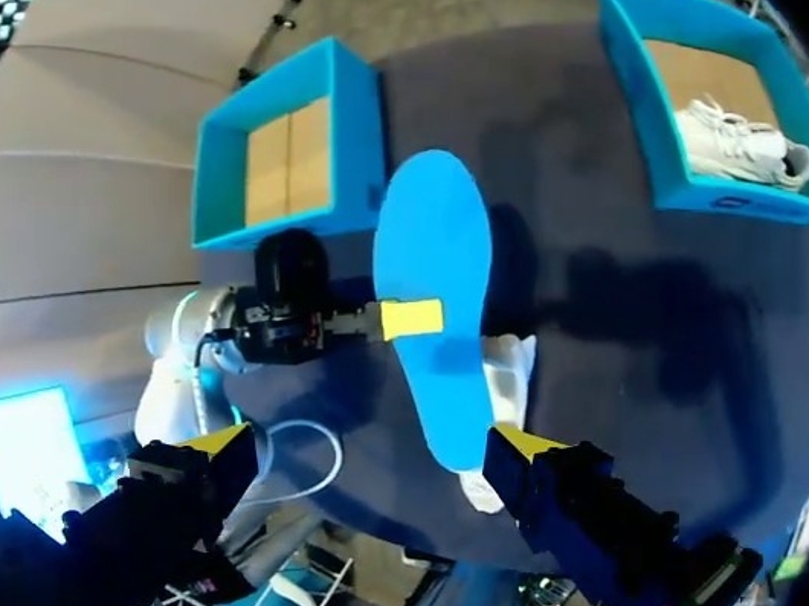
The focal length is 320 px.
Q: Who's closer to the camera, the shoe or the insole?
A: Closer: the insole
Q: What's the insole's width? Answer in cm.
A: It's about 6.8 cm across.
